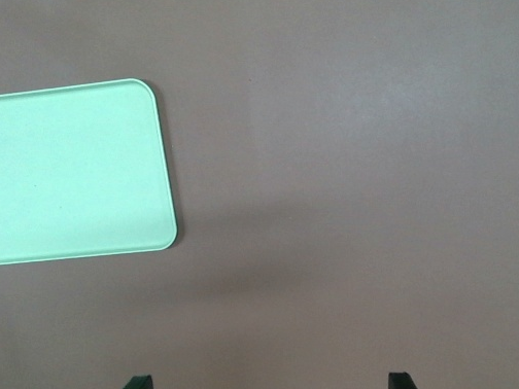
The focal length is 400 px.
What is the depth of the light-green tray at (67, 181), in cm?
63.3
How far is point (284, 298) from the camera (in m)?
0.66
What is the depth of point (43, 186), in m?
0.64
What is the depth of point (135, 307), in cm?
68.0
